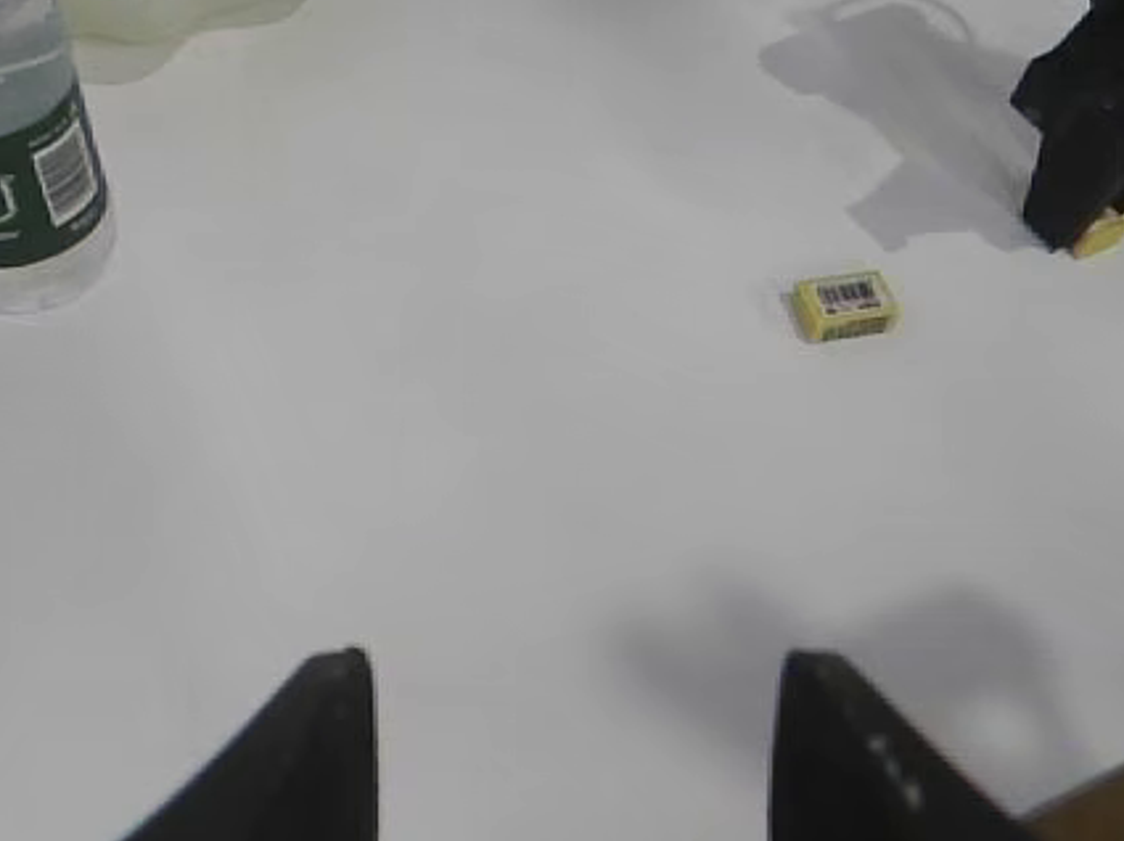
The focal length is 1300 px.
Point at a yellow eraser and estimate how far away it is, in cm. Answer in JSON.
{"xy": [852, 305], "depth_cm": 44.7}
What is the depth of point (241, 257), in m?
0.451
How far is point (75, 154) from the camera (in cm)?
39.7
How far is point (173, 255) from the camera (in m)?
0.450
